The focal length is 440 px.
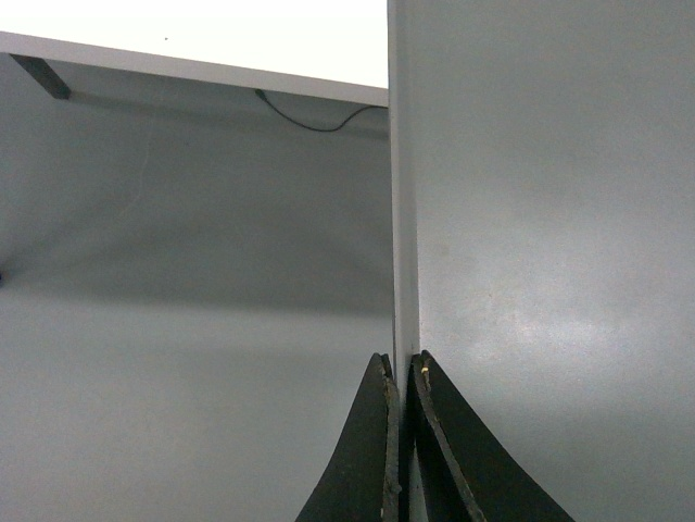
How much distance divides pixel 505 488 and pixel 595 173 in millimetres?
102

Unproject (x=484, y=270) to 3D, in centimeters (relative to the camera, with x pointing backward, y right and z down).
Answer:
(-11.5, 3.3, 0.1)

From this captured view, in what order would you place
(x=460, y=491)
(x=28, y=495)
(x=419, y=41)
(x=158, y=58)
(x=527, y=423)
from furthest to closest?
(x=28, y=495), (x=158, y=58), (x=419, y=41), (x=527, y=423), (x=460, y=491)

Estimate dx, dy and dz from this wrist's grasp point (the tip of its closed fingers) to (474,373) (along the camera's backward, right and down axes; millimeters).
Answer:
(-6, 19, 3)

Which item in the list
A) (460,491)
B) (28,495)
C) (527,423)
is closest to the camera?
(460,491)

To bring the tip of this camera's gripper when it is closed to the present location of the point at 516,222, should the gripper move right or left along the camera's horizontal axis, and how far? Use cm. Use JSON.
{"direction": "right", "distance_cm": 3.5}

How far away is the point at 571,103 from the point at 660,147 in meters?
0.030

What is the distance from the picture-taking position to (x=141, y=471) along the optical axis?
0.853 meters

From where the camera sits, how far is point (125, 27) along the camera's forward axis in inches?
12.69

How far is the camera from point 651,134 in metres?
0.135

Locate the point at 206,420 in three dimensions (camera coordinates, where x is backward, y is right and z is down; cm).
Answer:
(-89.8, -31.2, 31.3)

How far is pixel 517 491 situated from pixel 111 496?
100.4 cm

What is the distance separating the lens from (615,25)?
14.6 centimetres

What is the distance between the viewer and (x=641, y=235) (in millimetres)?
125

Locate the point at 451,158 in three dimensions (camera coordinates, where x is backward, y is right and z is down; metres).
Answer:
(-0.125, 0.026, -0.031)

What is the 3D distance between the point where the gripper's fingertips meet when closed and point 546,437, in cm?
4.1

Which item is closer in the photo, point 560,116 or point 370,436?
point 370,436

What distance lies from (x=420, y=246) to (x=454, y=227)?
0.011 meters

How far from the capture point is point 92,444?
0.857 meters

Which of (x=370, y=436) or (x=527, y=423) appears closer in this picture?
(x=370, y=436)

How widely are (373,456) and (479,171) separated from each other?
0.284 feet

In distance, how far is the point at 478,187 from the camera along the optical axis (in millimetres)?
124

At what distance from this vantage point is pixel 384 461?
2.68 inches

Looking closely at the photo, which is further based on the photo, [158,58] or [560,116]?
[158,58]

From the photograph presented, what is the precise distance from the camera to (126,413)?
881 mm

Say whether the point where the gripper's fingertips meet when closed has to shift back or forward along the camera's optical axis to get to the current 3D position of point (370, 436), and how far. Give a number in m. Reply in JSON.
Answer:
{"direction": "back", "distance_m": 0.028}

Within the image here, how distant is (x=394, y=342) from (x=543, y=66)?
0.103 meters
